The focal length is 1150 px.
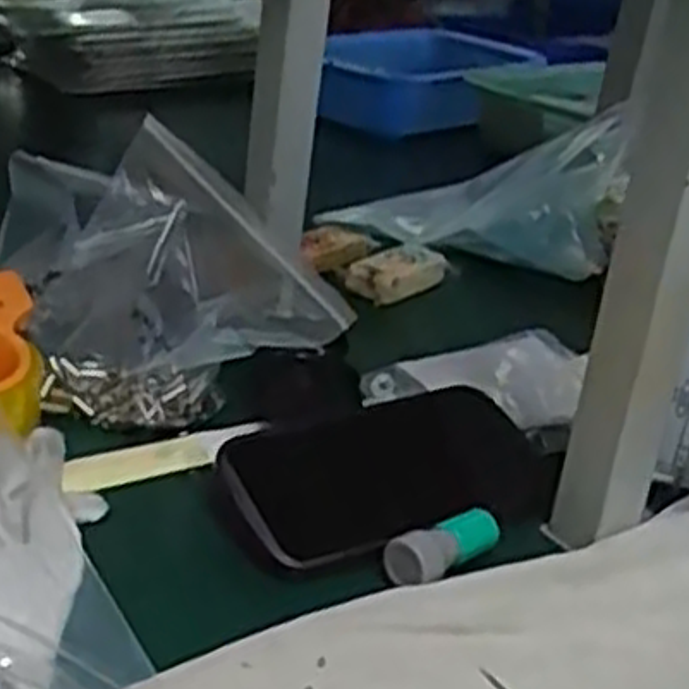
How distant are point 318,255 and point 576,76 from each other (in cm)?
57.8

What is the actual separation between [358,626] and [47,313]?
33.6cm

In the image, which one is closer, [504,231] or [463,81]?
[504,231]

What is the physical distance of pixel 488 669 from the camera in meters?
0.48

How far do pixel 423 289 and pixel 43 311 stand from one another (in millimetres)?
282

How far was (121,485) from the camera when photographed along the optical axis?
22.72 inches

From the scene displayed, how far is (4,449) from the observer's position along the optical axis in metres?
0.53

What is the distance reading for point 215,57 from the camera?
4.501ft

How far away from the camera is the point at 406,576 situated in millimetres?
515

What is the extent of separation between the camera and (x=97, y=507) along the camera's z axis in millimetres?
548

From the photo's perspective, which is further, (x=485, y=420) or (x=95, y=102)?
(x=95, y=102)

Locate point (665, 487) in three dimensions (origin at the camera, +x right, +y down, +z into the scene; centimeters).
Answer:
(16.7, 7.4, 61.5)

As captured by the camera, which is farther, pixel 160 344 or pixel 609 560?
pixel 160 344

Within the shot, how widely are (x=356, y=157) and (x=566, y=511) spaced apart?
0.70 m

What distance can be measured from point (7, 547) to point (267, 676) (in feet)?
0.43

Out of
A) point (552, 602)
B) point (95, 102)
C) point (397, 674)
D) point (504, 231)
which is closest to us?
point (397, 674)

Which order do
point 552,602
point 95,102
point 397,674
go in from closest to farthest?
point 397,674 → point 552,602 → point 95,102

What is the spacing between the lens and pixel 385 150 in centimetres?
122.1

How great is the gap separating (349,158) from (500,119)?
175 millimetres

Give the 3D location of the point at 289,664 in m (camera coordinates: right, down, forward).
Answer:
(-0.022, 0.130, 0.467)

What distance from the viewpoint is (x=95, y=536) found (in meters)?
0.54

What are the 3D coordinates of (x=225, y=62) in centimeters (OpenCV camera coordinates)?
(-14.1, -33.4, 136.8)

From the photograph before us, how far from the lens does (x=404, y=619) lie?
0.50m
